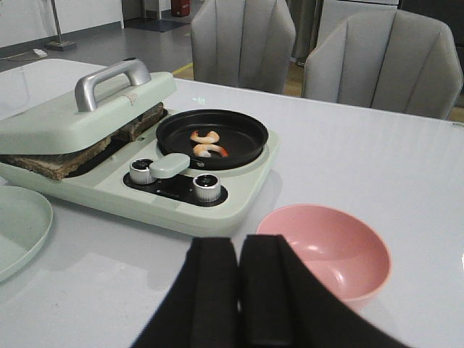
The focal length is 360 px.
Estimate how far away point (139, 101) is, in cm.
49.5
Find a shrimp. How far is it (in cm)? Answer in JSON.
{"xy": [202, 151], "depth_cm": 49.1}
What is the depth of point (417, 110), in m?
1.160
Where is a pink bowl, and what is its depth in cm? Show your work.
Location: (326, 251)
Edges: (284, 206), (382, 285)
Apparent size = √((382 − 284)² + (285 − 206)²) = 126 px
Physical size ≈ 12.6 cm
Depth = focal length × physical size / apparent size = 360 × 12.6 / 126 = 36.0 cm
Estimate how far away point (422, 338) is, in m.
0.337
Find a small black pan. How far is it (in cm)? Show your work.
Location: (246, 141)
Edges: (157, 140), (267, 140)
Apparent size = 267 − 157 = 110 px
Physical size ≈ 15.2 cm
Depth = focal length × physical size / apparent size = 360 × 15.2 / 110 = 49.7 cm
